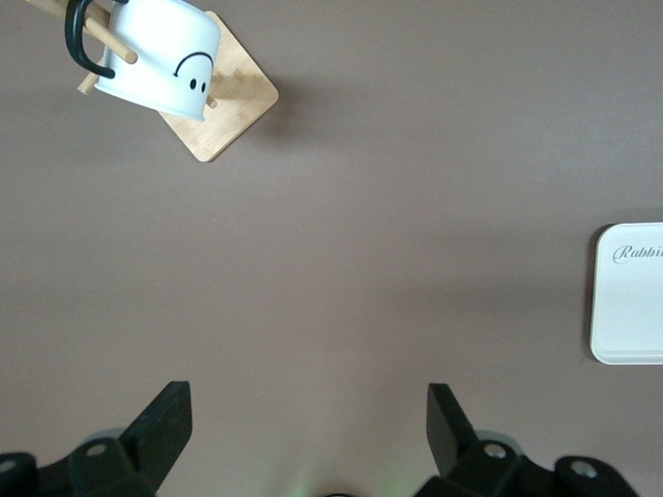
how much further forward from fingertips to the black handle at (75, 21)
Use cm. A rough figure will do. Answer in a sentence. Moving straight along its axis, the tool tip reaches the level of the black handle at (75, 21) after 14 centimetres.
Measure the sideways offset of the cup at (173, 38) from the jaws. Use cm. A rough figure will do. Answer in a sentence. The arm's lateral step to align the jaws with the cup at (173, 38) is 12 centimetres to the left.
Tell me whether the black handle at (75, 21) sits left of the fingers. yes
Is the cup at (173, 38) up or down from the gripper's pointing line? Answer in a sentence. To aim directly at the cup at (173, 38), the end effector must shift, in its own frame, up.
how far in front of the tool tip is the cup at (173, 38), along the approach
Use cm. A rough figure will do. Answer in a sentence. The forward offset of the cup at (173, 38) from the gripper's fingertips along the gripper's axis is 17 centimetres.
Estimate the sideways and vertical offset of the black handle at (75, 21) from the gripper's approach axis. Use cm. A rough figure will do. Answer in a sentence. The sideways and vertical offset from the gripper's axis to the black handle at (75, 21) is 18 centimetres to the left and 22 centimetres up.
